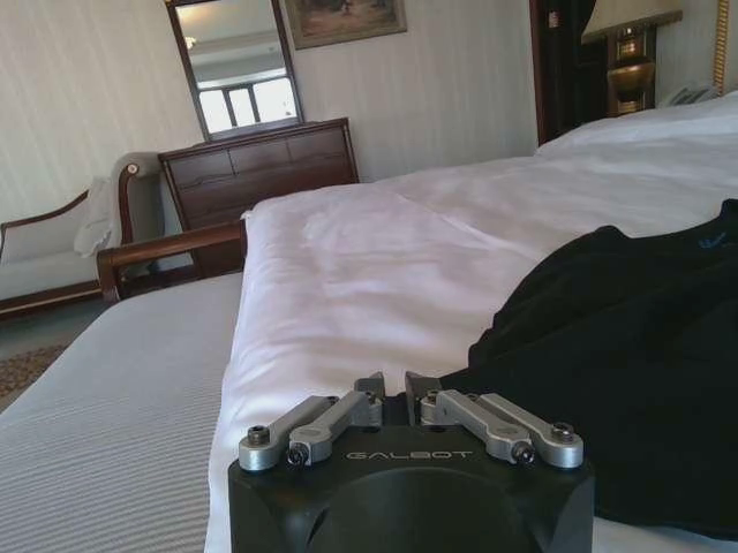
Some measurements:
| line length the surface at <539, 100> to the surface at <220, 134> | 2.4 m |
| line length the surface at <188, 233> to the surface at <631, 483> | 1.4 m |
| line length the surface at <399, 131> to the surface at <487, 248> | 3.0 m |
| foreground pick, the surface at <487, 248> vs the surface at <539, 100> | the surface at <487, 248> |
